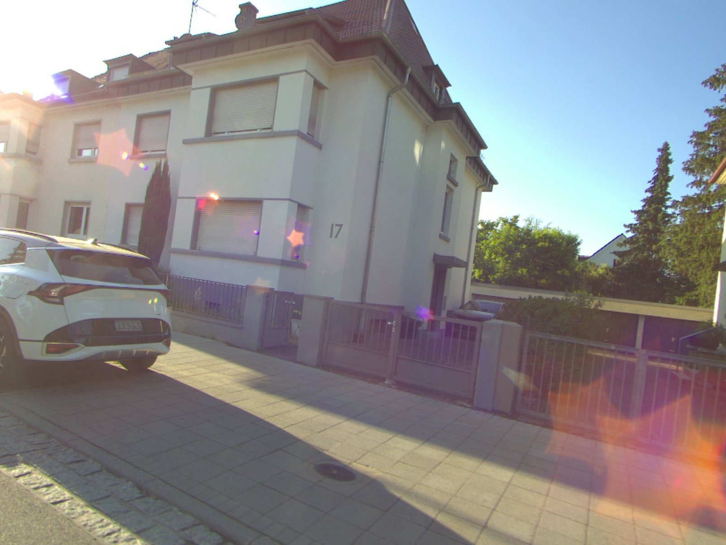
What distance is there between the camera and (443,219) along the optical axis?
15.9m

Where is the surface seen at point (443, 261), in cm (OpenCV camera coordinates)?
(264, -33, 1499)

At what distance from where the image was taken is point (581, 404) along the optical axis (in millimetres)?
7688

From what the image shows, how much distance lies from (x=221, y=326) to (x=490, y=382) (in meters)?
5.28

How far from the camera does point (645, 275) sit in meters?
38.2

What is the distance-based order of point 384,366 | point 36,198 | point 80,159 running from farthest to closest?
point 36,198 → point 80,159 → point 384,366

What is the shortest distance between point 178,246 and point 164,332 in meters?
7.88

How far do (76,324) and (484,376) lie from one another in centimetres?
514

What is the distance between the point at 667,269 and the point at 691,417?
34.8m

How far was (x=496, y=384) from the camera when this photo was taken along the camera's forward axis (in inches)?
248

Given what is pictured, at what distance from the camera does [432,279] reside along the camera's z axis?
1515 centimetres

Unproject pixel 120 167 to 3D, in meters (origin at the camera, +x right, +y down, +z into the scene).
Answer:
(-8.81, -3.67, 15.87)

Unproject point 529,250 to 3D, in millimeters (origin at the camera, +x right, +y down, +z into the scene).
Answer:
(12858, -1573, 35438)

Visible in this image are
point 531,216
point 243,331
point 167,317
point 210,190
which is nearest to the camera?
point 167,317

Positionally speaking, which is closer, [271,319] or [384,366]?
[384,366]

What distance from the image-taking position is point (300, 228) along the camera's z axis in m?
11.6

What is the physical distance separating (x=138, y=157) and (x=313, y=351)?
11.5 meters

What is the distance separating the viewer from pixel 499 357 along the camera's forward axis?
6.32m

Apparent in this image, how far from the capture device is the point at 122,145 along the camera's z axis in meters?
15.9

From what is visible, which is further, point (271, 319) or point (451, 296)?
point (451, 296)

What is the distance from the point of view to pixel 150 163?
15.1m

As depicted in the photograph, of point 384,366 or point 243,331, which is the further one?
point 243,331

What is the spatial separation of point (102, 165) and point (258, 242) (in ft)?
31.0
